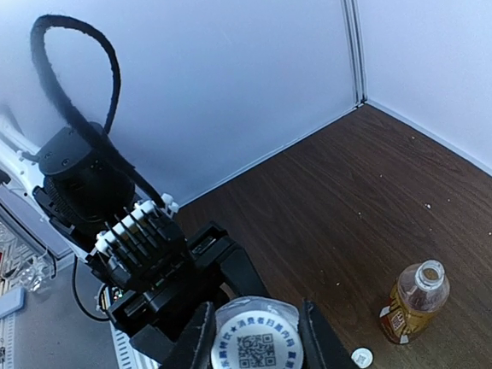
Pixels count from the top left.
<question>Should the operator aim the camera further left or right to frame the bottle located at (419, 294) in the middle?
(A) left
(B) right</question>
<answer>(B)</answer>
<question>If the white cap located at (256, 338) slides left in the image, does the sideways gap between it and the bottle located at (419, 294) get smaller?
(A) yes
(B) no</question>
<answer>(B)</answer>
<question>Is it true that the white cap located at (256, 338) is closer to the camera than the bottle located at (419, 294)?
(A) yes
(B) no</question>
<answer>(A)</answer>
